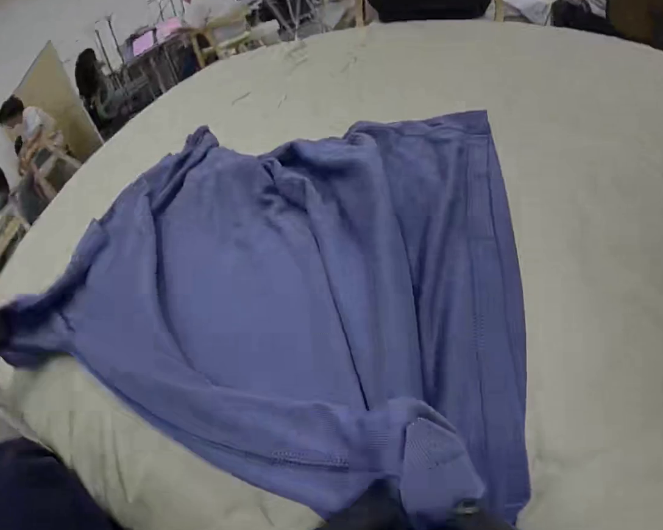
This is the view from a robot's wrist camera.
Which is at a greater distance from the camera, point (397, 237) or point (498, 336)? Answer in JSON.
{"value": "point (397, 237)"}
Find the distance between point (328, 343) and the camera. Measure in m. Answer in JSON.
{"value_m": 0.177}
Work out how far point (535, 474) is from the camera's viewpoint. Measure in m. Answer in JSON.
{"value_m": 0.109}
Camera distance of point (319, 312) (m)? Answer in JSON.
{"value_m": 0.185}
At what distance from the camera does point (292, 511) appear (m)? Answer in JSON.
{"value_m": 0.132}
